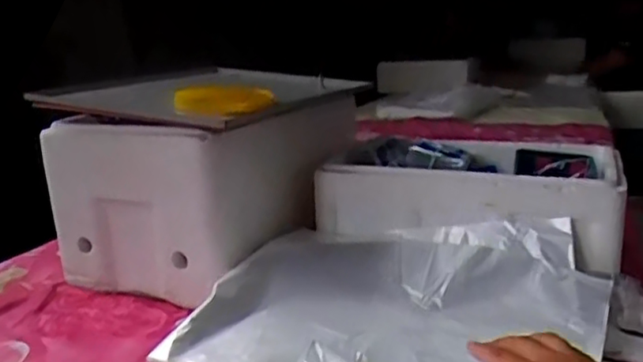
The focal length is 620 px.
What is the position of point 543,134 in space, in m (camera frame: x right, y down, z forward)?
(0.728, -0.152, 2.044)

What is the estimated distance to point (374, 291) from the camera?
71.0cm

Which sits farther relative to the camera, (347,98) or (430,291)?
(347,98)

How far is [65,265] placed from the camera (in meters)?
0.851

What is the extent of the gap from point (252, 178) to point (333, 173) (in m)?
0.110

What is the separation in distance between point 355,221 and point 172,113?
0.886 ft

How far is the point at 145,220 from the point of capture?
2.456 feet

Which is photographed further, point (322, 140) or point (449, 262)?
point (322, 140)

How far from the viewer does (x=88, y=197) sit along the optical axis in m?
0.772

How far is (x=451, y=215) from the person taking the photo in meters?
0.782

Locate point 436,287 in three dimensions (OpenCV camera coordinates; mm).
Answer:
(132, 122, 716)

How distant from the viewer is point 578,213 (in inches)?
29.13

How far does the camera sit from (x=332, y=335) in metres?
0.643

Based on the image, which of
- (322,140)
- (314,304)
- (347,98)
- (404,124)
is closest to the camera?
(314,304)

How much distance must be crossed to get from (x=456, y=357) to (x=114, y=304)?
44.1 cm

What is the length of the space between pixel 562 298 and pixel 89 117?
0.582m

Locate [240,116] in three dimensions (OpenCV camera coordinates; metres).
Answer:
(-0.098, -0.078, 0.750)

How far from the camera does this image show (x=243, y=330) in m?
0.657

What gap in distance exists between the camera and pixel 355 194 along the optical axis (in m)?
0.797

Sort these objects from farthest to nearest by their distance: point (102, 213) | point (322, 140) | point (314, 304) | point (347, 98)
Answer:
point (347, 98), point (322, 140), point (102, 213), point (314, 304)

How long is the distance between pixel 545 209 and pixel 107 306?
22.10 inches

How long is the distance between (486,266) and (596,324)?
0.130 metres
